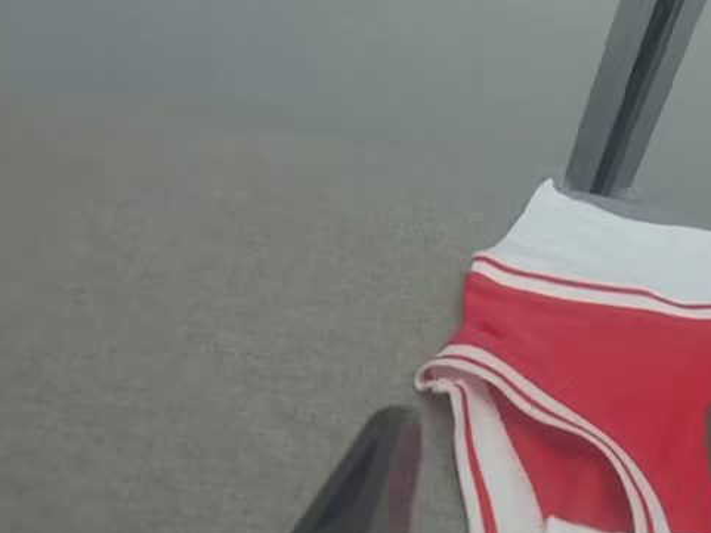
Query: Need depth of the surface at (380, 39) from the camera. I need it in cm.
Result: 66.6
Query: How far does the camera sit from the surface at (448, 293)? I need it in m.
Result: 0.294
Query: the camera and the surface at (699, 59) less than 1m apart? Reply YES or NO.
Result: YES
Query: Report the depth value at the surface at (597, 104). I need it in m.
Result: 0.665
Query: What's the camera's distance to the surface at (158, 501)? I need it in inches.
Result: 8.0
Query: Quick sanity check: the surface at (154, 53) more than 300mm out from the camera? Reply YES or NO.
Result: YES
